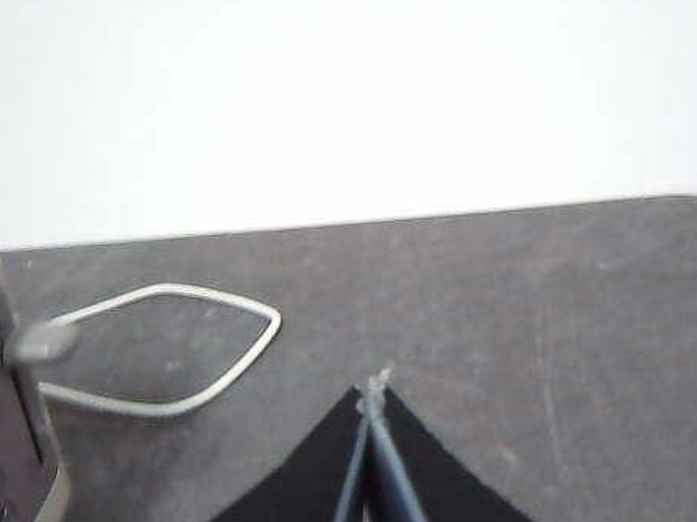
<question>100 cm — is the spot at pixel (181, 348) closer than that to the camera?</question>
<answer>Yep</answer>
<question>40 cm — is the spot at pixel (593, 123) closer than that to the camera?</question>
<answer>Nope</answer>
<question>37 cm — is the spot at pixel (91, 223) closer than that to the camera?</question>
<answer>Nope</answer>
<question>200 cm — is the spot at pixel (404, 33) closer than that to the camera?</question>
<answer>Yep</answer>
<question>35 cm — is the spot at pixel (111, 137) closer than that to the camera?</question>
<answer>Nope</answer>
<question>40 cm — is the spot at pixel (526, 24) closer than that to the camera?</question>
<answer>Nope</answer>
